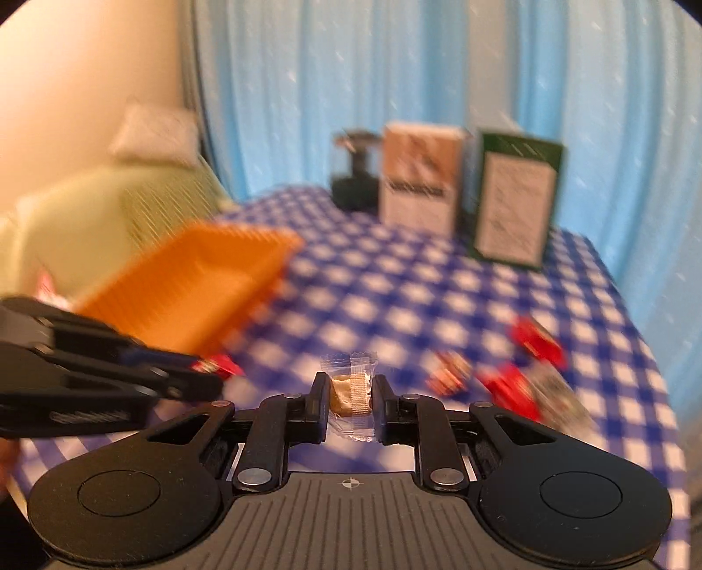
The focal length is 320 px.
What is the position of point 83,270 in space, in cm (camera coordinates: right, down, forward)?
(-112.9, -14.1, 105.4)

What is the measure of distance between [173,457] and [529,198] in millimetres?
482

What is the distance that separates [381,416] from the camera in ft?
0.32

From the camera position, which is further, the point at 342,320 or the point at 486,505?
the point at 342,320

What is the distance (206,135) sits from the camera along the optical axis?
1338 mm

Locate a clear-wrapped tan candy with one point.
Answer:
(353, 394)

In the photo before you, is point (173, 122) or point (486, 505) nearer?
point (486, 505)

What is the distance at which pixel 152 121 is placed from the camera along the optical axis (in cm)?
114.5

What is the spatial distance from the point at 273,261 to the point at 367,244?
20.8cm

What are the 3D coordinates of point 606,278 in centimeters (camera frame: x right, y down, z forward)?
(43.6, -4.3, 43.3)

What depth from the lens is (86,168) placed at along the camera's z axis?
3.503ft

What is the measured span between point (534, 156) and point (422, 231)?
25.3cm

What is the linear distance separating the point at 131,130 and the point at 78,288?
0.74 meters

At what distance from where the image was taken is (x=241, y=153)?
1314mm

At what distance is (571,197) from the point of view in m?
0.58

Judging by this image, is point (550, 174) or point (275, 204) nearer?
point (550, 174)

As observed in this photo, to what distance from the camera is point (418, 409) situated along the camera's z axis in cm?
8.9

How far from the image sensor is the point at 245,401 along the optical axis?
28.3 centimetres
